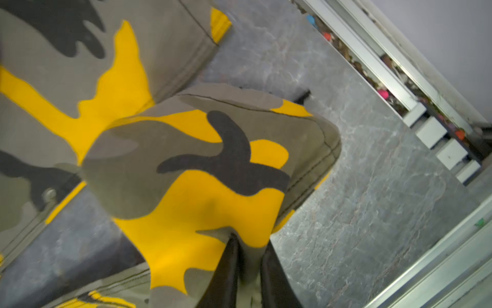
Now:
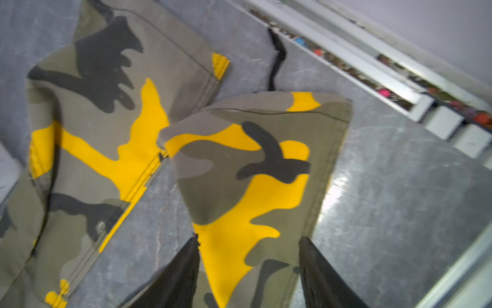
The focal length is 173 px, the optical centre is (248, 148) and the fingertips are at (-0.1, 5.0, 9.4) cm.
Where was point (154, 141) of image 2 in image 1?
[127, 101]
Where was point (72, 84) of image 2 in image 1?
[16, 5]
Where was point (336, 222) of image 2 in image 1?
[317, 217]
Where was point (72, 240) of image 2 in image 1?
[10, 206]
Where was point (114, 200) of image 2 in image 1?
[70, 166]
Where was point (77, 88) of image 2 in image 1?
[23, 12]
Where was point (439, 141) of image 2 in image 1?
[425, 150]
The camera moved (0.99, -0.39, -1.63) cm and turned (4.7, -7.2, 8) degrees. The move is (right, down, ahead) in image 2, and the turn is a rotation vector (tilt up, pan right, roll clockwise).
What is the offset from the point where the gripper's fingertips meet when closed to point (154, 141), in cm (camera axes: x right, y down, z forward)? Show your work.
Same point in image 1: (127, 101)
Lens distortion: small
Corrected for the turn = (127, 101) rotated by (-4.7, 7.2, -8) degrees = (154, 133)
Shift in y = 133 - 141 = -8 px, too small to triangulate
Depth ≈ 18.7 cm
Right of the camera = (x - centre x) * depth / focal length = (154 - 248) * 18.7 / 173 = -10.2 cm
Down from the camera = (y - centre y) * depth / focal length = (141 - 148) * 18.7 / 173 = -0.8 cm
Offset = (right, down, depth) - fingertips = (-10.2, -0.8, 18.7) - (-0.1, 5.0, 9.4) = (-10.1, -5.8, 9.3) cm
Between the fingers? no
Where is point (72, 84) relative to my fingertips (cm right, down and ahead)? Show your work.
Same point in image 1: (16, 5)
Lens distortion: small, but non-square pixels can throw off triangulation
Depth ≈ 18.6 cm
Right of the camera ≈ -19.0 cm
Down from the camera ≈ -6.5 cm
Offset = (right, down, depth) - fingertips = (-19.0, -6.5, 18.6) - (-0.1, 5.0, 9.4) = (-18.9, -11.5, 9.2) cm
Between the fingers? no
